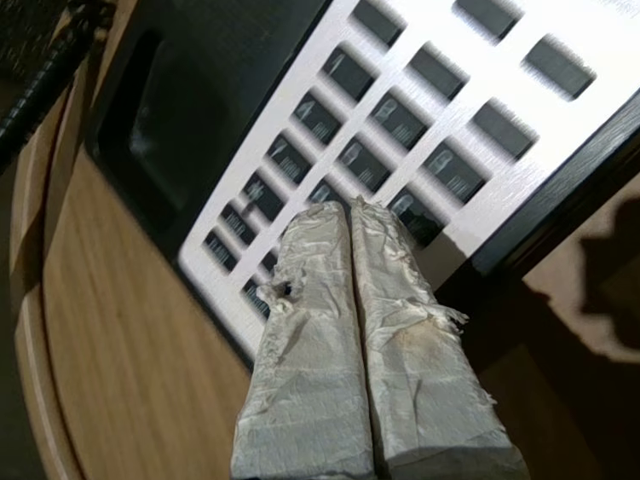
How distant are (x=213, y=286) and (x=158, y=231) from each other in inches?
1.31

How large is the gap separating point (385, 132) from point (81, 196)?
0.18 m

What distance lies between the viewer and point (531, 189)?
0.419 ft

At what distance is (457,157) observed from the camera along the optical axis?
0.14m

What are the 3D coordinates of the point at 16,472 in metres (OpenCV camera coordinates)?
(-0.296, 0.227, 0.520)

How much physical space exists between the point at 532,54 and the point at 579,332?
0.277 ft

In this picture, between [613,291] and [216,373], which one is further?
[216,373]

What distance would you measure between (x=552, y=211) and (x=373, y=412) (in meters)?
0.07

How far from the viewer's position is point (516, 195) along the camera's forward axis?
0.426ft

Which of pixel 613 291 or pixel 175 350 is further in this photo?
pixel 175 350

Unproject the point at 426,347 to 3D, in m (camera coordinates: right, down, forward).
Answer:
(0.016, 0.016, 0.082)

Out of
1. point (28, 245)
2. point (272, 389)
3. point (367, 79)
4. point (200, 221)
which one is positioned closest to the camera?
point (272, 389)

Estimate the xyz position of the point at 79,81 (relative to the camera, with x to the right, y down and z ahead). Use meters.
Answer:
(-0.116, -0.077, 0.265)

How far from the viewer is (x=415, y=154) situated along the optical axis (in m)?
0.14

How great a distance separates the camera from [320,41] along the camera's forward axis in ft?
0.50

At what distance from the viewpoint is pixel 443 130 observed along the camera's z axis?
0.14m

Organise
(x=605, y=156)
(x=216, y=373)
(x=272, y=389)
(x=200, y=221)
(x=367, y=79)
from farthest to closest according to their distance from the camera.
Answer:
(x=216, y=373) > (x=200, y=221) > (x=367, y=79) > (x=605, y=156) > (x=272, y=389)

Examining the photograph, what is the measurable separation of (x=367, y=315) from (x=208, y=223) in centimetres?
10.8

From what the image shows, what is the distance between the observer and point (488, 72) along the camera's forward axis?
131 mm

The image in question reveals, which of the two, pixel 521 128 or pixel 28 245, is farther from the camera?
pixel 28 245

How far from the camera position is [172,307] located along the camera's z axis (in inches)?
9.46

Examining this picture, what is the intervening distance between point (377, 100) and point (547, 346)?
9.0 cm

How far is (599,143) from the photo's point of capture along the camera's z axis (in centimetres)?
12.0
